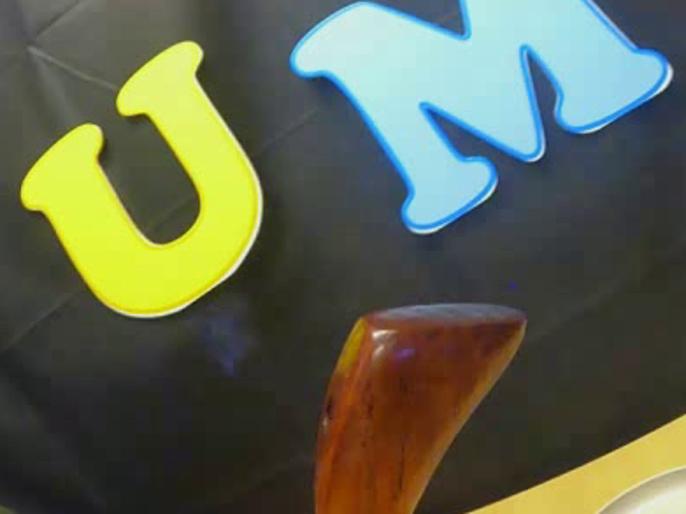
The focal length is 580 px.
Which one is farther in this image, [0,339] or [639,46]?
[0,339]

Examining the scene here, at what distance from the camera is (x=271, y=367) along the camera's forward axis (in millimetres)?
667

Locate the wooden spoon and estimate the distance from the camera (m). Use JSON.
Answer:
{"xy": [395, 420], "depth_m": 0.092}

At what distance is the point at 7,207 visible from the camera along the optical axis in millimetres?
675

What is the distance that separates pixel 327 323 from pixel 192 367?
7.56 inches

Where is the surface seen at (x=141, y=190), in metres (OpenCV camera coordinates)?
(-0.250, -0.096, 0.661)

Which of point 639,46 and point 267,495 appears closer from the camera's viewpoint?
point 639,46

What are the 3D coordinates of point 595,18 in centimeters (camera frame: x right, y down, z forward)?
(27.9, -31.1, 53.3)

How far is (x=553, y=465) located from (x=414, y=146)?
0.463 meters

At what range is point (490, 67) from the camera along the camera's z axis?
1.860 ft

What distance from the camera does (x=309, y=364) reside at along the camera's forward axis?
0.658 meters

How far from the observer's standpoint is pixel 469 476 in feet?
2.075

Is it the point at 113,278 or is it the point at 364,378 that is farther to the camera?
the point at 113,278

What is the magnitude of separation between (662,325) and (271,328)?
46.1 cm

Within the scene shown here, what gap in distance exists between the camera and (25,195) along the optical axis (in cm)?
66.9

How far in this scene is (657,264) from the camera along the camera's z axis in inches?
21.84

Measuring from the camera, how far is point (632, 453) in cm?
55.8

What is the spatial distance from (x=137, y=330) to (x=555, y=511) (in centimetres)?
56.8
